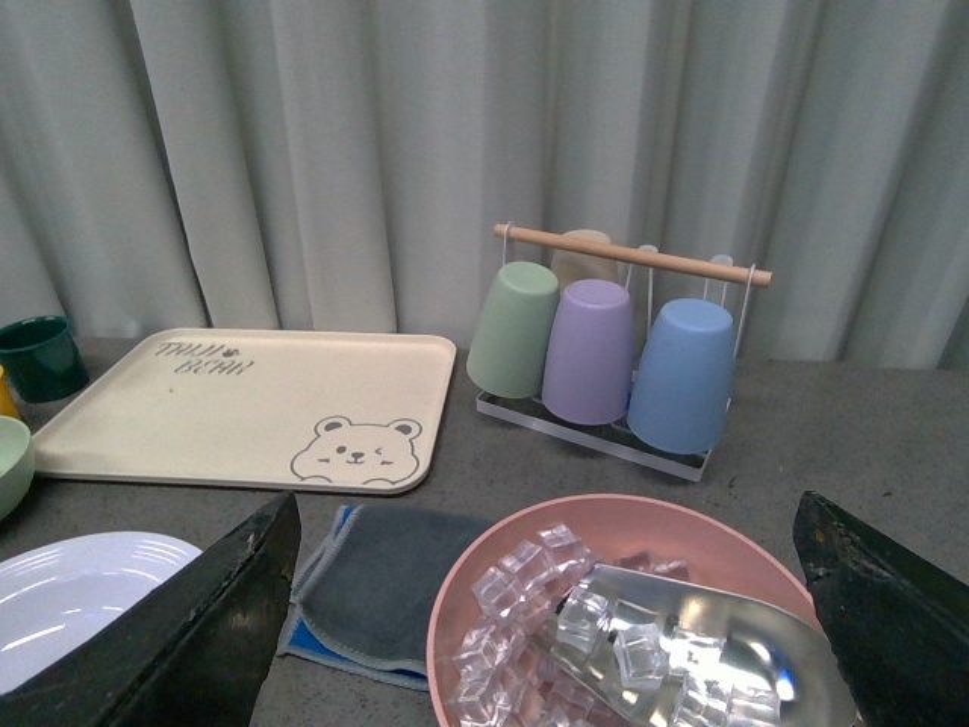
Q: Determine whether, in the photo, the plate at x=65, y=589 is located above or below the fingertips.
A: below
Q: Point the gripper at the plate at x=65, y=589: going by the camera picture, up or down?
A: down
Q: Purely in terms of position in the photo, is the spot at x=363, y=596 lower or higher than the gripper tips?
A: lower
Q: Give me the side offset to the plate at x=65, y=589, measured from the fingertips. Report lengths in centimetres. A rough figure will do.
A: left 30 cm
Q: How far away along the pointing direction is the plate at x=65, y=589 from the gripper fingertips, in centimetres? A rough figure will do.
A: 20 cm
